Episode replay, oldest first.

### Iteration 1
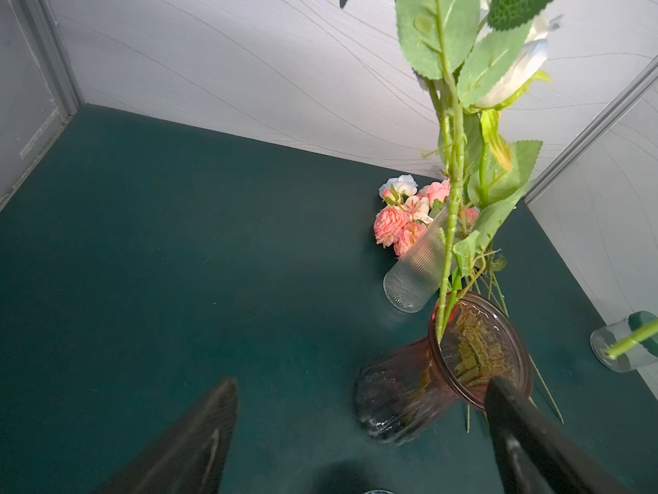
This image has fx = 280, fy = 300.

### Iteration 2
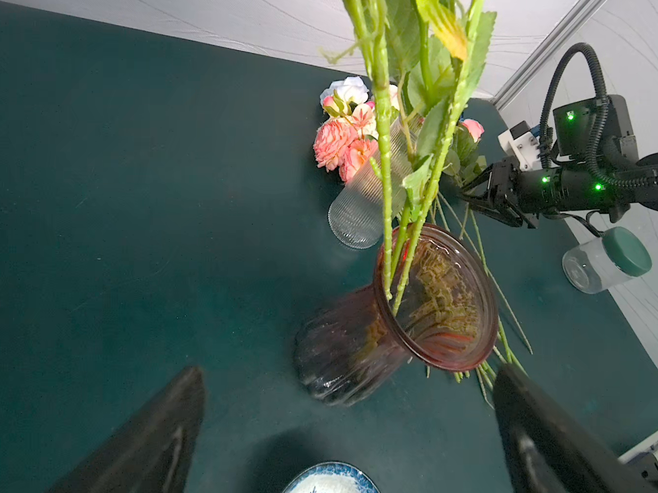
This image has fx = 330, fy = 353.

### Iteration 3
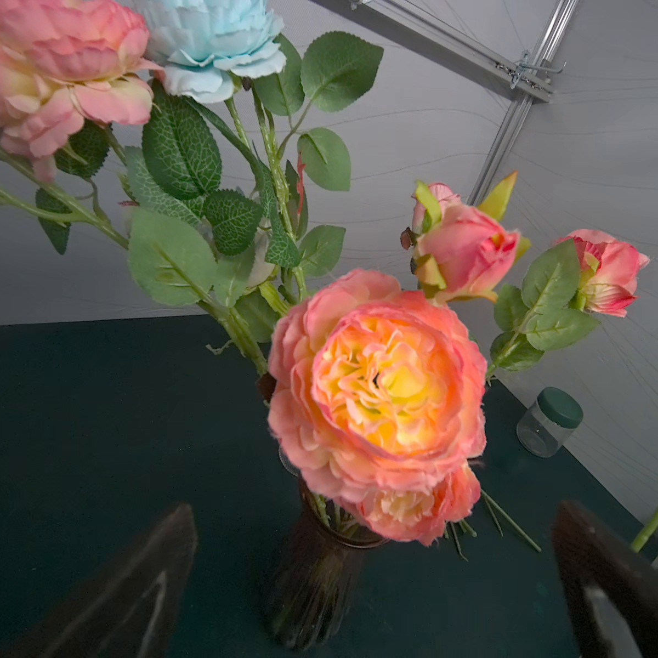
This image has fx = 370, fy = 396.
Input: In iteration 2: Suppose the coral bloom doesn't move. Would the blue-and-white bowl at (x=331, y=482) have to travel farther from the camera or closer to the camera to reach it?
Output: Farther.
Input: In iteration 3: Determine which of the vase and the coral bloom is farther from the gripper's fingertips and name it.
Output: The vase.
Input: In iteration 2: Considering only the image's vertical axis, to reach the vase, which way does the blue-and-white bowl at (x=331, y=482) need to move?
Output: Up.
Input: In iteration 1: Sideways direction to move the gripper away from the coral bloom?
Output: Left.
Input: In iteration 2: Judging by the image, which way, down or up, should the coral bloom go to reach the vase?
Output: Down.
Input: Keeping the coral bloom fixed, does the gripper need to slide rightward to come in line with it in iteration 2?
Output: Nope.
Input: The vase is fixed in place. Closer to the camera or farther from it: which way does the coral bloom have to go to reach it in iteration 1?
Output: Closer.
